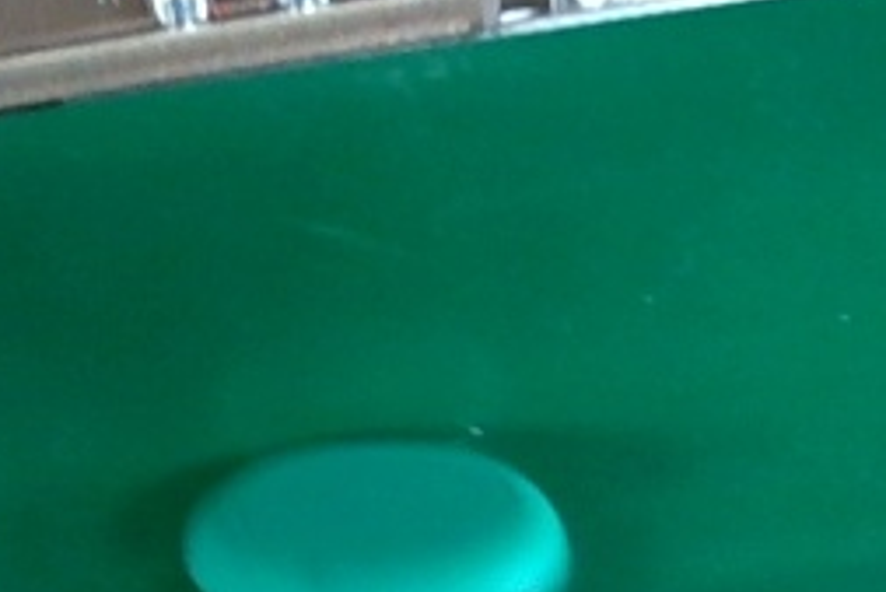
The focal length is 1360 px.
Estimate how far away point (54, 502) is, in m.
0.162
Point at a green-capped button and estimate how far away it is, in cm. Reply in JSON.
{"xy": [355, 551], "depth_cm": 14.3}
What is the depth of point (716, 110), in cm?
15.2
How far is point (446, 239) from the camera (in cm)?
15.4
